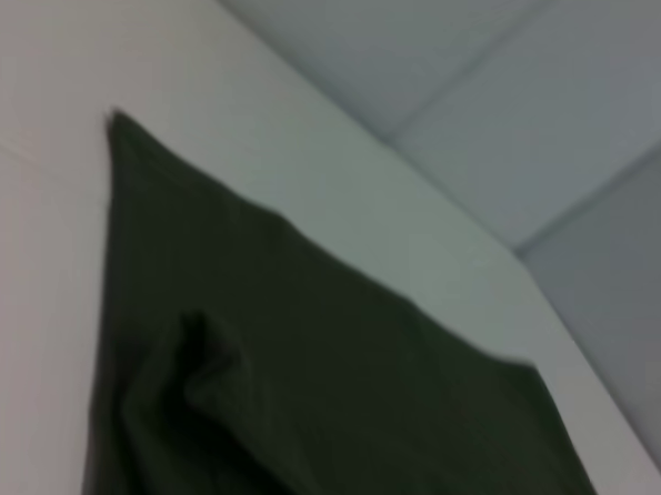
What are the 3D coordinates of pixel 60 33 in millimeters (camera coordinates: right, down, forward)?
(-178, -141, 449)

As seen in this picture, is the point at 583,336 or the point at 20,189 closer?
the point at 20,189

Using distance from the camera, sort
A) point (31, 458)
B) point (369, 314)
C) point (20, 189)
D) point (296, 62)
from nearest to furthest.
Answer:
point (31, 458)
point (20, 189)
point (369, 314)
point (296, 62)

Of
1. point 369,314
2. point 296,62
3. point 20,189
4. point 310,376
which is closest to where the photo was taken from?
point 20,189

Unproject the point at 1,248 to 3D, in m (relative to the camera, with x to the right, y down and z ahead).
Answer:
(-0.131, 0.000, 0.269)

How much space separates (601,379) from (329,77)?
0.621 meters

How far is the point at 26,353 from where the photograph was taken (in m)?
0.243

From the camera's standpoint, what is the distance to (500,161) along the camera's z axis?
3.603 feet

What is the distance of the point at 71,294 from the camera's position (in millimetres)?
281

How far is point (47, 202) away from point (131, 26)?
0.303 meters

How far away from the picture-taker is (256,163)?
0.559 meters

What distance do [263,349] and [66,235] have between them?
116 millimetres

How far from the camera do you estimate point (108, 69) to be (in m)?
0.466

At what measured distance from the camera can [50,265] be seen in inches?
11.15

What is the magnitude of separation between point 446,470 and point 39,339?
0.270 meters

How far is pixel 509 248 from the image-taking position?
48.76 inches

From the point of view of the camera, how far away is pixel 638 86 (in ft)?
3.477

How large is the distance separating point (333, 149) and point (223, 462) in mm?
565

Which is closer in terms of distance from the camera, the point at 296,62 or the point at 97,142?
the point at 97,142

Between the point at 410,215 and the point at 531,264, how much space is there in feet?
1.610

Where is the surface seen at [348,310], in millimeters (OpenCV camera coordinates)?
(13, 45, 482)

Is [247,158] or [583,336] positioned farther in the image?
[583,336]

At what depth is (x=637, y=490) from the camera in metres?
0.756
